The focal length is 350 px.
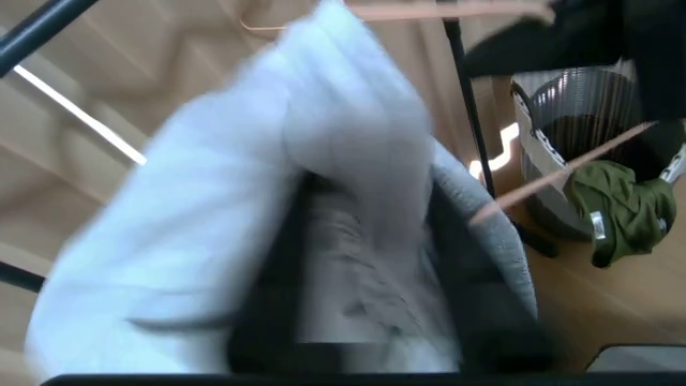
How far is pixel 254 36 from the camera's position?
23.93 inches

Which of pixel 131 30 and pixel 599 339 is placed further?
pixel 599 339

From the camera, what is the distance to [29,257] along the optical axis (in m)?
0.551

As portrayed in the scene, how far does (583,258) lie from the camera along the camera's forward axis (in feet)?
3.331

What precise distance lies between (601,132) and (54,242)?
1.367m

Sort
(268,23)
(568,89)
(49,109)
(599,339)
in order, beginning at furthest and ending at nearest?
(568,89)
(599,339)
(268,23)
(49,109)

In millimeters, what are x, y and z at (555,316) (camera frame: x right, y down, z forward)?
(606, 348, 965)

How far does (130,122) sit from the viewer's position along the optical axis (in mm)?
549

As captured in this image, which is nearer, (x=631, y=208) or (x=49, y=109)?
(x=49, y=109)

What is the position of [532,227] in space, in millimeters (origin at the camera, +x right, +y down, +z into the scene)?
(628, 115, 1129)

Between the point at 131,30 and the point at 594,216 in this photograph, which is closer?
the point at 131,30

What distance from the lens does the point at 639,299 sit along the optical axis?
91.6 centimetres

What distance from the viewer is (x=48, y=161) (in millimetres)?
550

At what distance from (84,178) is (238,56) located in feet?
1.093

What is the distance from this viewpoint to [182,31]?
1.777ft

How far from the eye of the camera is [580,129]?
3.535 feet

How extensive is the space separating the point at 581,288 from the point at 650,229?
418mm

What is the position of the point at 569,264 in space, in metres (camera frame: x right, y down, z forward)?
(0.686, 0.214, 1.028)

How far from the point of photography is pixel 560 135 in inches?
43.79

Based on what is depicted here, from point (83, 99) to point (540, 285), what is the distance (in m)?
1.172

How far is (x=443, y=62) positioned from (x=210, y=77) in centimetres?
57.6

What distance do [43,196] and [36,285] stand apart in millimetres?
200

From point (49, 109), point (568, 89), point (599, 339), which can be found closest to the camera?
point (49, 109)
